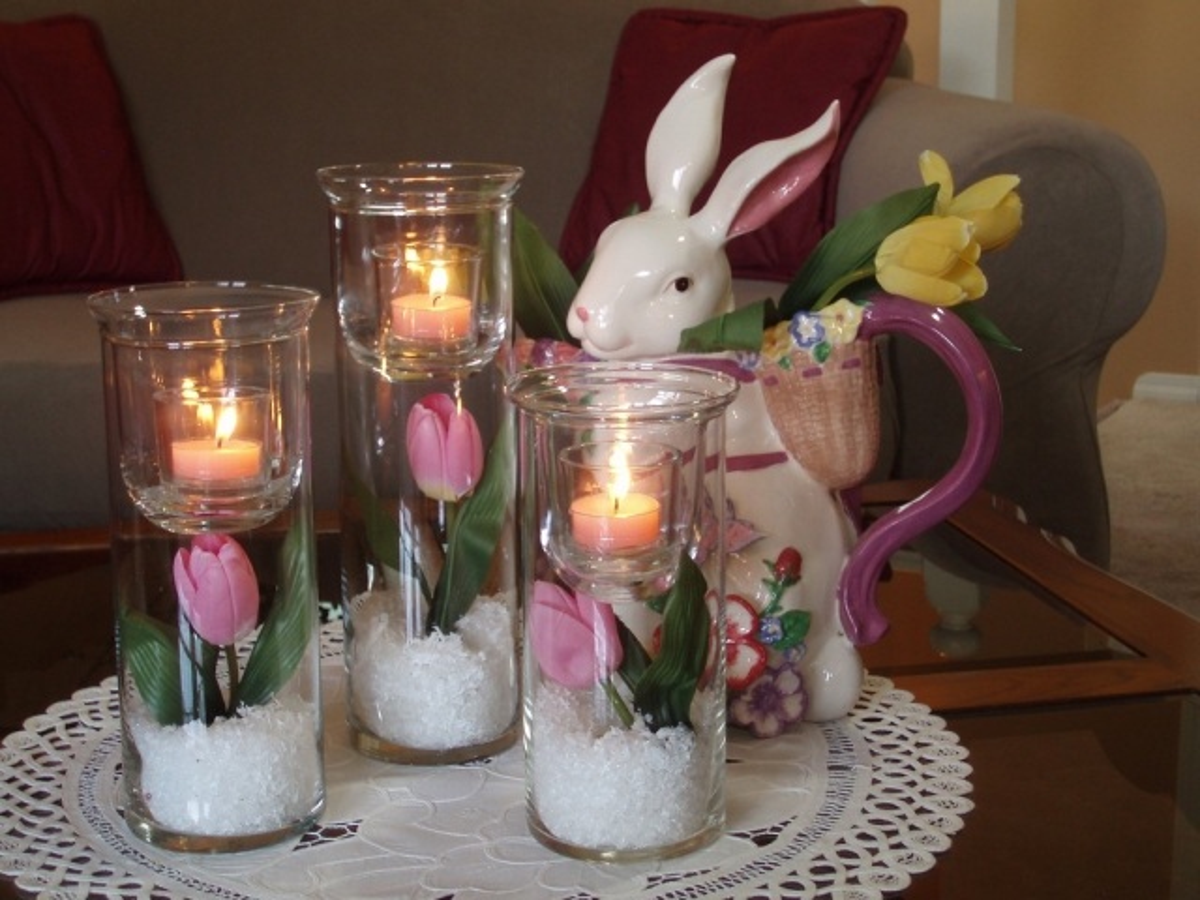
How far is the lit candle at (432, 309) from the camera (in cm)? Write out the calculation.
Endpoints: (390, 304), (472, 304)
True size ~ 3.7 cm
Apparent size = 472 - 390 = 82 px
Focal length ~ 1660 px
Distance = focal length * true size / apparent size = 1660 * 3.7 / 82 = 74.9 cm
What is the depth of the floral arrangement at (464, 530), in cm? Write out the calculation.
Endpoints: (505, 422), (428, 629)
True size ~ 10.2 cm
Apparent size = sqrt((505 - 428)**2 + (629 - 422)**2) = 221 px
Distance = focal length * true size / apparent size = 1660 * 10.2 / 221 = 76.6 cm
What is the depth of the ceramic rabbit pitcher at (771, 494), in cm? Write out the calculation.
Endpoints: (662, 108), (881, 638)
True size ~ 28.0 cm
Apparent size = sqrt((881 - 662)**2 + (638 - 108)**2) = 573 px
Distance = focal length * true size / apparent size = 1660 * 28.0 / 573 = 81.1 cm
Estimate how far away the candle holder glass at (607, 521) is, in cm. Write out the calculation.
Endpoints: (616, 438), (616, 603)
True size ~ 6.6 cm
Apparent size = 603 - 438 = 165 px
Distance = focal length * true size / apparent size = 1660 * 6.6 / 165 = 66.4 cm
